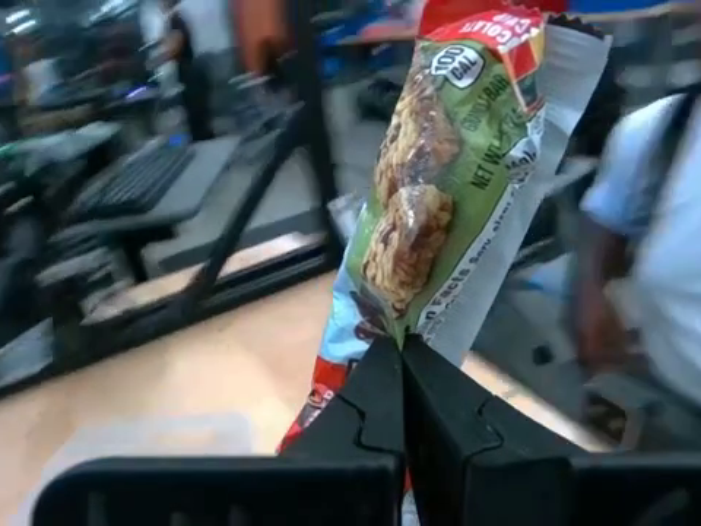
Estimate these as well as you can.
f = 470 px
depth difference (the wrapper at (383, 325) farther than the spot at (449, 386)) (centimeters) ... 2.9
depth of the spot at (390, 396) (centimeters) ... 7.5
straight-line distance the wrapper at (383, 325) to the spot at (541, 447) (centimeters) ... 5.2
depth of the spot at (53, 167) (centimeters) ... 43.0
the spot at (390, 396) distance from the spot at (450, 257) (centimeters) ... 3.9
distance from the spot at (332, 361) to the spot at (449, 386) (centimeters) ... 4.2
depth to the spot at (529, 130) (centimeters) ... 10.1
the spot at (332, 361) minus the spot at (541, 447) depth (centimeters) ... 5.6
